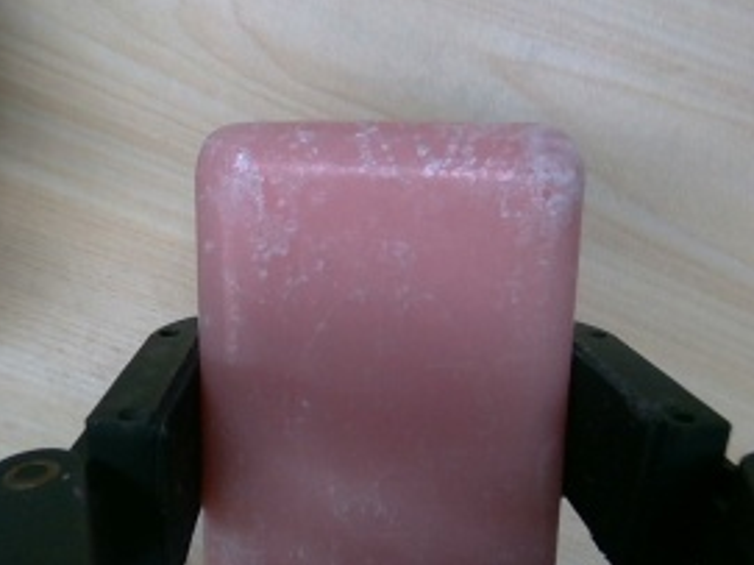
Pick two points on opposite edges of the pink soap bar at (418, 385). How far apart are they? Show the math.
Real size ≈ 4.9 cm
Edge pixels: (204, 385), (566, 385)
Size in the image = 566 − 204 = 362 px
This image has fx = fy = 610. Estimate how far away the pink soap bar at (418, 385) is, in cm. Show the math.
Distance from the camera = focal length × real size / size in the image = 610 × 4.9 / 362 = 8.3 cm
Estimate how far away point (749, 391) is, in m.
0.16
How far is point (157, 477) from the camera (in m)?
0.07
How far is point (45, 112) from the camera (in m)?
0.16
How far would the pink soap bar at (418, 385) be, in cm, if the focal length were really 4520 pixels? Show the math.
Distance from the camera = focal length × real size / size in the image = 4520 × 4.9 / 362 = 61.2 cm
